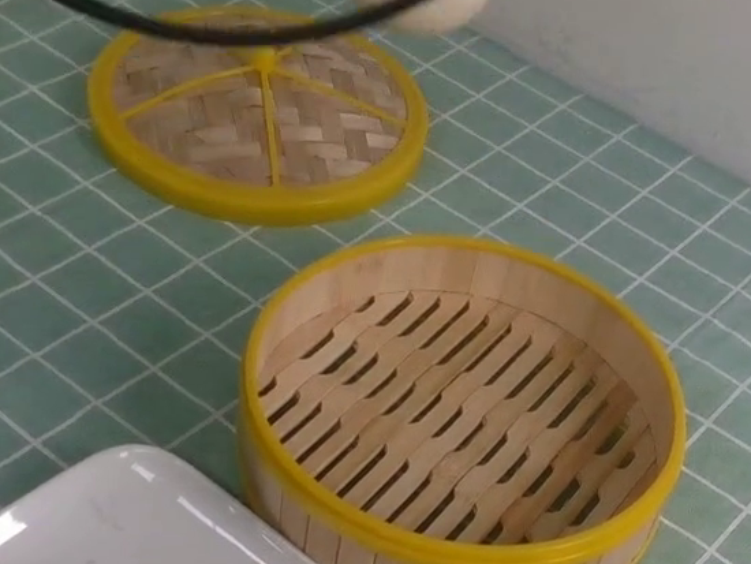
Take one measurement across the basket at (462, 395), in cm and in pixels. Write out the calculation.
Real size ≈ 22.8 cm
Opposite edges: (282, 288), (635, 562)
Size in pixels = √((635 − 282)² + (562 − 288)²) = 447 px
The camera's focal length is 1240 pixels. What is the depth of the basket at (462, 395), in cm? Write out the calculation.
Depth = focal length × real size / size in pixels = 1240 × 22.8 / 447 = 63.2 cm
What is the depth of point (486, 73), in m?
0.944
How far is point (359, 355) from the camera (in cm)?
67.5
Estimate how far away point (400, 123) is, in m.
0.843
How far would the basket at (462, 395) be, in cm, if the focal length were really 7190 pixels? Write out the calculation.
Depth = focal length × real size / size in pixels = 7190 × 22.8 / 447 = 366.7 cm
